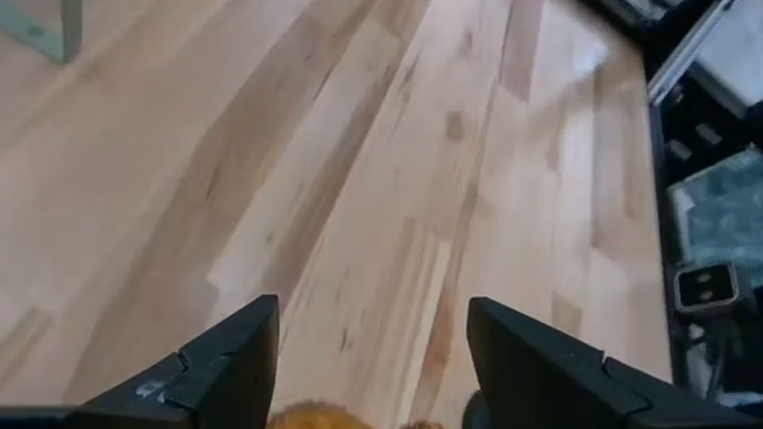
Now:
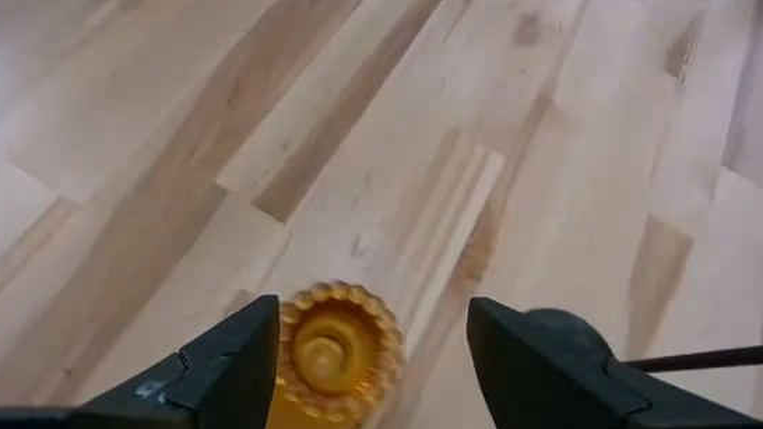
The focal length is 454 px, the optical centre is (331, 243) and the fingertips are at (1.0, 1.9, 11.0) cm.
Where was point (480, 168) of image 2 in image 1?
[434, 255]
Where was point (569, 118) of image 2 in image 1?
[492, 207]
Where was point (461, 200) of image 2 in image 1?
[423, 287]
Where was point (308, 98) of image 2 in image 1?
[285, 190]
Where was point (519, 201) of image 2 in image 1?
[466, 286]
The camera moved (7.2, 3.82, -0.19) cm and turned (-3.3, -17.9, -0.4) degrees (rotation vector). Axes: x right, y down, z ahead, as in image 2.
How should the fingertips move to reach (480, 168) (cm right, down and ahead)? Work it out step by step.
Match in image 1: (434, 255)
Lens distortion: small
Corrected for the turn = (434, 255) rotated by (3.3, 17.9, 0.4) degrees = (600, 230)
Parallax in x = 600 - 480 = 120 px
Pixels from centre = 600 - 331 = 269 px
Depth = (focal length * move right - pixels from centre * move ahead) / parallax = (454 * 7.2 - 269 * (-0.19)) / 120 = (3268.8 - (-51.11)) / 120 = 3319.91 / 120 = 27.7 cm
Right of the camera = (x - centre x) * depth / focal length = (480 - 331) * 27.7 / 454 = 9.1 cm
Down from the camera = (y - centre y) * depth / focal length = (168 - 243) * 27.7 / 454 = -4.6 cm
Offset = (right, down, depth) - fingertips = (9.1, -4.6, 27.7) - (1.0, 1.9, 11.0) = (8.1, -6.5, 16.7) cm
Between the fingers? no
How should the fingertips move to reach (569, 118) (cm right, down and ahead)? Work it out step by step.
Match in image 1: (492, 207)
Lens distortion: small
Corrected for the turn = (492, 207) rotated by (3.3, 17.9, 0.4) degrees = (681, 173)
Parallax in x = 681 - 569 = 112 px
Pixels from centre = 681 - 331 = 350 px
Depth = (focal length * move right - pixels from centre * move ahead) / parallax = (454 * 7.2 - 350 * (-0.19)) / 112 = (3268.8 - (-66.5)) / 112 = 3335.3 / 112 = 29.8 cm
Right of the camera = (x - centre x) * depth / focal length = (569 - 331) * 29.8 / 454 = 15.6 cm
Down from the camera = (y - centre y) * depth / focal length = (118 - 243) * 29.8 / 454 = -8.2 cm
Offset = (right, down, depth) - fingertips = (15.6, -8.2, 29.8) - (1.0, 1.9, 11.0) = (14.6, -10.1, 18.8) cm
Between the fingers? no
